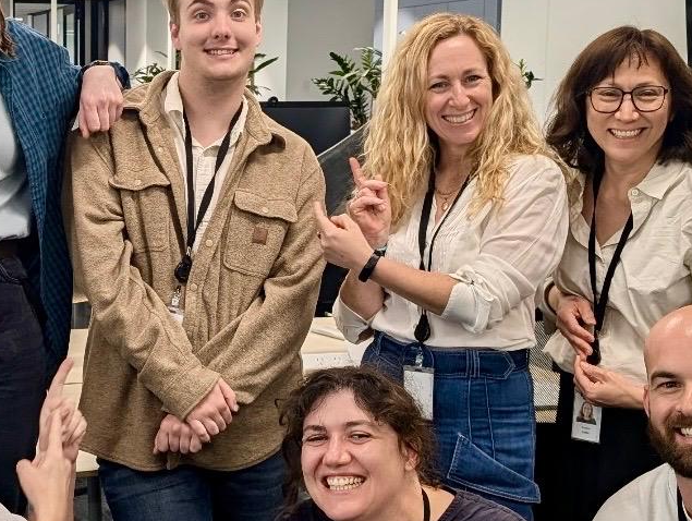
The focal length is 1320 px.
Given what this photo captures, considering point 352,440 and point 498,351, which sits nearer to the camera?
point 352,440

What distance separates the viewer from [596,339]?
2.45 meters

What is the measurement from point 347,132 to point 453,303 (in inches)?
122

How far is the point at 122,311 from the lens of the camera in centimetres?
214

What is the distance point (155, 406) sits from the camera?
219 centimetres

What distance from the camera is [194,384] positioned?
2125 millimetres

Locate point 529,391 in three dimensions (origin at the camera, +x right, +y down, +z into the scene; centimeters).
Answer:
(32, 23, 236)

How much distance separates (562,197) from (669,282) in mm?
234

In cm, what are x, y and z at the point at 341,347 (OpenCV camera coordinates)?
(-1, 23, 355)

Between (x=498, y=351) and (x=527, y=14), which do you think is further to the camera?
(x=527, y=14)

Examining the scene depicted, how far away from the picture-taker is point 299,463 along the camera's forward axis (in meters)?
2.10

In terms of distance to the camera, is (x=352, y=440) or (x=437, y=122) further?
(x=437, y=122)

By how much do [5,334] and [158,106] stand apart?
472 millimetres

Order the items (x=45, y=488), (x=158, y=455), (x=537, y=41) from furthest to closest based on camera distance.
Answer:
(x=537, y=41) → (x=158, y=455) → (x=45, y=488)

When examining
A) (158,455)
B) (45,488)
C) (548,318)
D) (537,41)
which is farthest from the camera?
(537,41)

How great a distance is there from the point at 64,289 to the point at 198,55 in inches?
18.6

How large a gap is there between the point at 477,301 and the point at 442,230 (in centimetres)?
19

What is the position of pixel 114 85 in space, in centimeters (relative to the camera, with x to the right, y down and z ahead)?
(-41, -31, 231)

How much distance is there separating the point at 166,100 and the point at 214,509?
719 millimetres

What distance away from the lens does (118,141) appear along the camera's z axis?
2248mm

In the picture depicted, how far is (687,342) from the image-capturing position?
6.48 feet

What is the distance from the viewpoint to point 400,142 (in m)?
2.43

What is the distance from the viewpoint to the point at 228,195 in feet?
7.39
